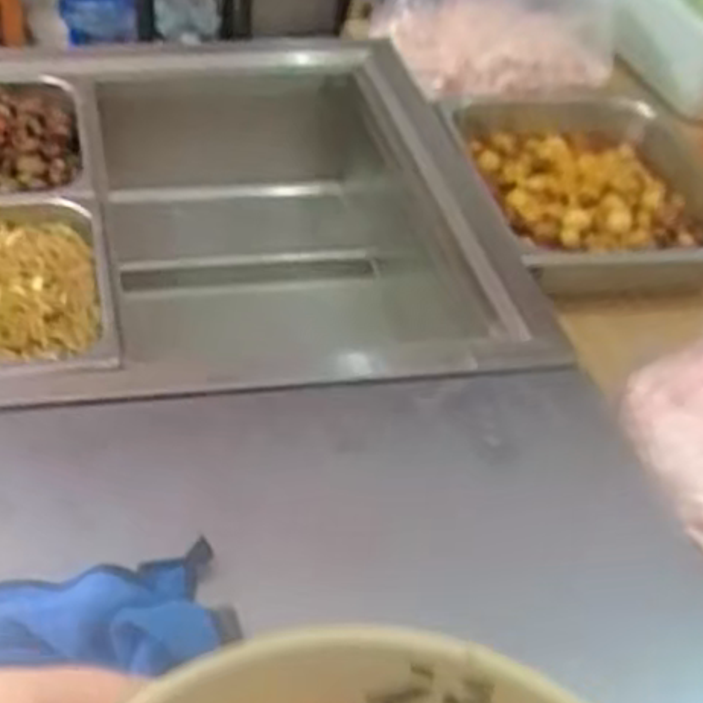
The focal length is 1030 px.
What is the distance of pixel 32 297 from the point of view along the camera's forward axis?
2.902 ft

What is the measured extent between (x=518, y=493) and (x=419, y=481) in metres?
0.07

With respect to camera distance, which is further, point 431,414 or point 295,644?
point 431,414

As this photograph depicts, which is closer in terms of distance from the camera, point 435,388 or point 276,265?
point 435,388

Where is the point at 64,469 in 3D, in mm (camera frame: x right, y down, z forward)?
(-202, 82, 704)

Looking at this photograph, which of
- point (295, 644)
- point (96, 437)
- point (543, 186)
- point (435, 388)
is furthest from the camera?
point (543, 186)

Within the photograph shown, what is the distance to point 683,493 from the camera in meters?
0.76

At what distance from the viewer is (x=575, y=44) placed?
1.28 meters

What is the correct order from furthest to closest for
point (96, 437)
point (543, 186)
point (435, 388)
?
point (543, 186)
point (435, 388)
point (96, 437)

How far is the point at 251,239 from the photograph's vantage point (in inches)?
48.68

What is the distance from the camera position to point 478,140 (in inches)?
48.49

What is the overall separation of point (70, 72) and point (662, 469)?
79.9 cm

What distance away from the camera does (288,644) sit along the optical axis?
1.002 feet

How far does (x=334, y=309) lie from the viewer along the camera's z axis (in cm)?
119.0

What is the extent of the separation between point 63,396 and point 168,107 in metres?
0.58

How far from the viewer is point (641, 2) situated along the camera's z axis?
1.30 m

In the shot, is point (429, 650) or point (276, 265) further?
point (276, 265)

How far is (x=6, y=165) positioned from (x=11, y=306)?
226 millimetres

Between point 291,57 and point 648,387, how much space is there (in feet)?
2.12

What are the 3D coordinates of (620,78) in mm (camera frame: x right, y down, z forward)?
(310, -314, 1316)

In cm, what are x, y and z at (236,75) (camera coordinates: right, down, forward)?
(-13.6, -31.5, 123.7)

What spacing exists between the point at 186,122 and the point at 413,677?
41.74 inches

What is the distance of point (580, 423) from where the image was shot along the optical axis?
788 mm
